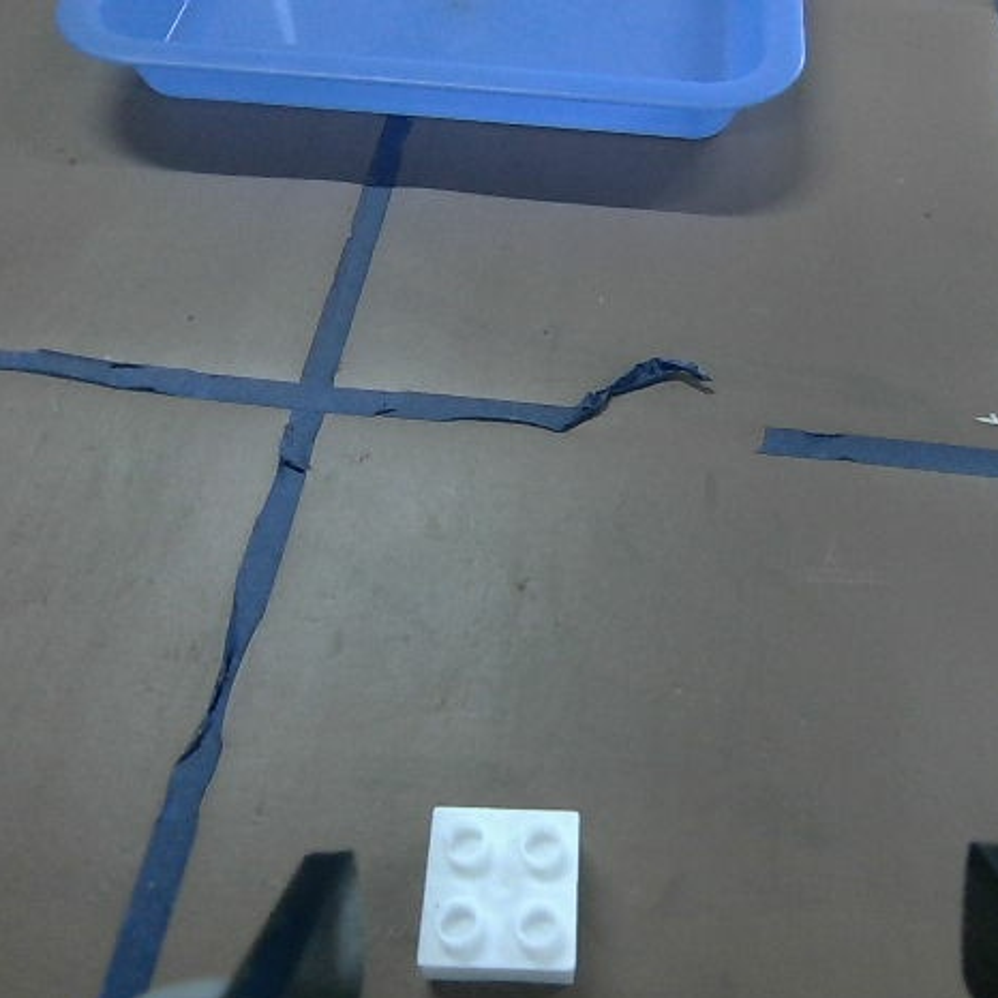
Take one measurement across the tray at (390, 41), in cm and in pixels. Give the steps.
True span ≈ 22.3 cm
Edges: (138, 68), (799, 68)
Apparent span = 799 - 138 = 661 px
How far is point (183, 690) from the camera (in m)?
0.249
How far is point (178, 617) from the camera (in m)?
0.259
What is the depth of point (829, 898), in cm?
22.6
